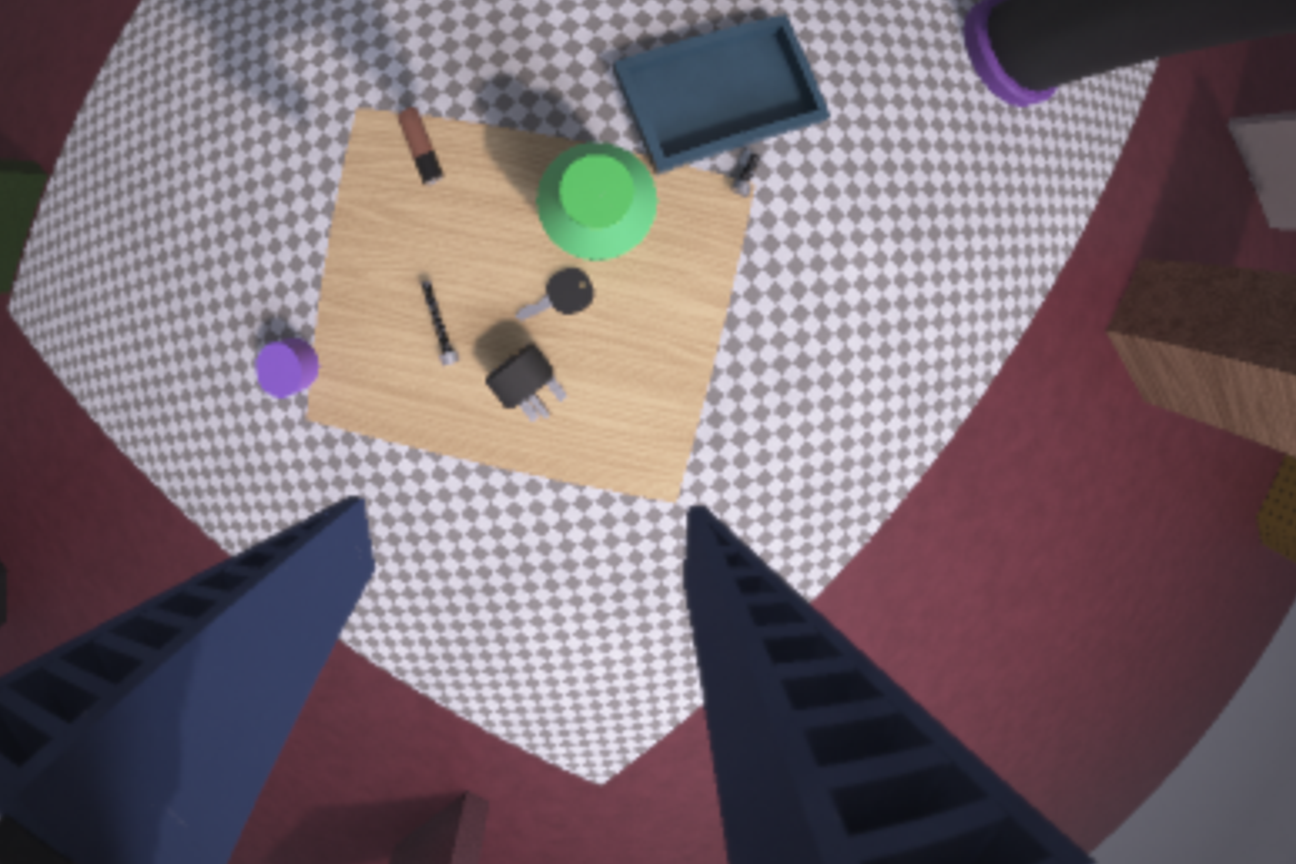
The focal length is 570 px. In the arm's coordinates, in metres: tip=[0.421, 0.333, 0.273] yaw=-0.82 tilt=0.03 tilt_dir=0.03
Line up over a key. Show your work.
Key: pixel (564, 293)
Going straight down, the gripper lands at: (572, 348)
Offset right in the picture ≈ -0.005 m
Offset up in the picture ≈ 0.035 m
Picture right, in the arm's axes = (cos(yaw), sin(yaw)) = (cos(-0.82), sin(-0.82)) = (0.682, -0.731)
Picture up, in the arm's axes = (-sin(yaw), cos(yaw)) = (0.731, 0.682)
Move = offset right · picture right + offset up · picture up = -0.005 · (0.682, -0.731) + 0.035 · (0.731, 0.682) = (0.022, 0.028) m
New position = tip + move = (0.421, 0.333) + (0.022, 0.028) = (0.443, 0.361) m
Distance to move = √(0.022² + 0.028²) = 0.036 m
Lined up before moving (within 0.02 m)? 0.036 ≥ 0.02, so no
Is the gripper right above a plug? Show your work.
Plug: pixel (524, 383)
Going straight down, the gripper lands at: (572, 348)
Offset right in the picture ≈ -0.027 m
Offset up in the picture ≈ -0.016 m
Picture right, in the arm's axes = (cos(yaw), sin(yaw)) = (cos(-0.82), sin(-0.82)) = (0.682, -0.731)
Picture up, in the arm's axes = (-sin(yaw), cos(yaw)) = (0.731, 0.682)
Move = offset right · picture right + offset up · picture up = -0.027 · (0.682, -0.731) + (-0.016) · (0.731, 0.682) = (-0.030, 0.009) m
New position = tip + move = (0.421, 0.333) + (-0.030, 0.009) = (0.391, 0.342) m
Distance to move = √((-0.030)² + 0.009²) = 0.031 m
Lined up (within 0.02 m)? 0.031 ≥ 0.02, so no
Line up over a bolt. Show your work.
Bolt: pixel (440, 329)
Going straight down, the gripper lands at: (572, 348)
Offset right in the picture ≈ -0.082 m
Offset up in the picture ≈ 0.013 m
Picture right, in the arm's axes = (cos(yaw), sin(yaw)) = (cos(-0.82), sin(-0.82)) = (0.682, -0.731)
Picture up, in the arm's axes = (-sin(yaw), cos(yaw)) = (0.731, 0.682)
Move = offset right · picture right + offset up · picture up = -0.082 · (0.682, -0.731) + 0.013 · (0.731, 0.682) = (-0.046, 0.069) m
New position = tip + move = (0.421, 0.333) + (-0.046, 0.069) = (0.375, 0.402) m
Distance to move = √((-0.046)² + 0.069²) = 0.083 m
Lined up before moving (within 0.02 m)? 0.083 ≥ 0.02, so no
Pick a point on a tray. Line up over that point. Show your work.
Tray: pixel (718, 92)
Going straight down, the gripper lands at: (572, 348)
Offset right in the picture ≈ 0.091 m
Offset up in the picture ≈ 0.163 m
Picture right, in the arm's axes = (cos(yaw), sin(yaw)) = (cos(-0.82), sin(-0.82)) = (0.682, -0.731)
Picture up, in the arm's axes = (-sin(yaw), cos(yaw)) = (0.731, 0.682)
Move = offset right · picture right + offset up · picture up = 0.091 · (0.682, -0.731) + 0.163 · (0.731, 0.682) = (0.181, 0.045) m
New position = tip + move = (0.421, 0.333) + (0.181, 0.045) = (0.602, 0.378) m
Distance to move = √(0.181² + 0.045²) = 0.187 m
Lined up before moving (within 0.02 m)? 0.187 ≥ 0.02, so no
